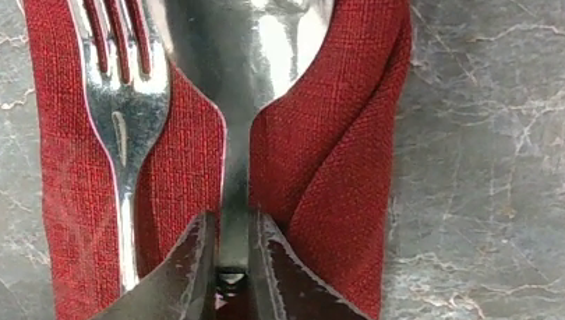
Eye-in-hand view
[request] Tell which is farther away: the spot at pixel (6, 201) or the spot at pixel (522, 280).
[reply] Comparing how far the spot at pixel (6, 201) and the spot at pixel (522, 280) are from the camera, the farther is the spot at pixel (6, 201).
[request] depth of the small shiny silver metal fork near (117, 101)
Measure in cm.
[reply] The image puts the small shiny silver metal fork near (117, 101) at a depth of 14.7 cm.
[request] What's the range from the camera to the spot at pixel (324, 242), in cm?
[reply] The range from the camera to the spot at pixel (324, 242) is 14.6 cm.
[request] Which is the far one, the spot at pixel (113, 32) or the spot at pixel (13, 305)?
[reply] Comparing the spot at pixel (13, 305) and the spot at pixel (113, 32), the more distant object is the spot at pixel (13, 305).
[request] Straight-line distance, the spot at pixel (6, 201) to the small shiny silver metal fork near (117, 101), in cm?
[reply] As the crow flies, the spot at pixel (6, 201) to the small shiny silver metal fork near (117, 101) is 6.7 cm.
